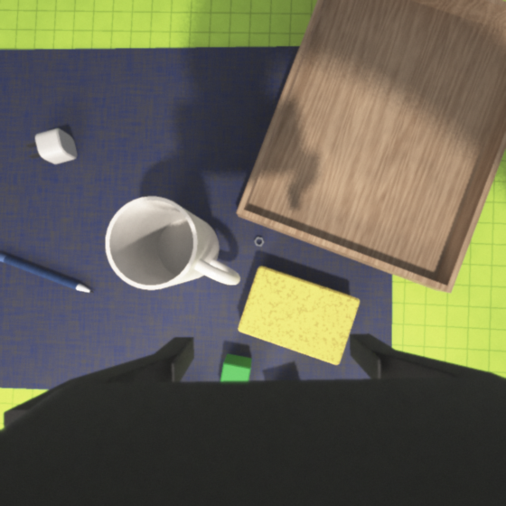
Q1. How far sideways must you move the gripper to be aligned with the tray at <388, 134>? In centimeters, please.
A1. The TCP must translate sideways to align with the tray at <388, 134>, by 13.9 cm right.

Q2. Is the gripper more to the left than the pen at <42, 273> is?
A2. no

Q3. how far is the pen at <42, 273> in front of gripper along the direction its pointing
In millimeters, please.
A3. The forward distance from the fingertips along the approach axis to the pen at <42, 273> is 176 mm.

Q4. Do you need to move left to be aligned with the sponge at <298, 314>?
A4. no

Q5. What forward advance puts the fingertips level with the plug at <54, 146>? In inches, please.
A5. Only counting the approach direction, the plug at <54, 146> is forward of the fingertip plane by 6.2 in.

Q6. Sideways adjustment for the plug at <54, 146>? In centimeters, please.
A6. The lateral move that lines the hand up with the plug at <54, 146> is 22.6 cm left.

